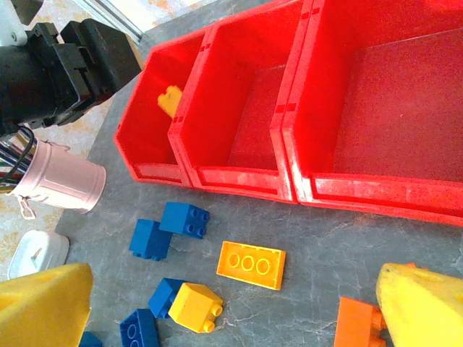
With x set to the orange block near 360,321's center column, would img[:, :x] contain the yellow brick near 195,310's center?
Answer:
yes
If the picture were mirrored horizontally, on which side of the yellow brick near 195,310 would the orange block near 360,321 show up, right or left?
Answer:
left
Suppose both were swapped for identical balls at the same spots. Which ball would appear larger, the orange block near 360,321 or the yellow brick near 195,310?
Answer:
the orange block
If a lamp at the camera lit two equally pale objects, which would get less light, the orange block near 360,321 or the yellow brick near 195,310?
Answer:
the yellow brick
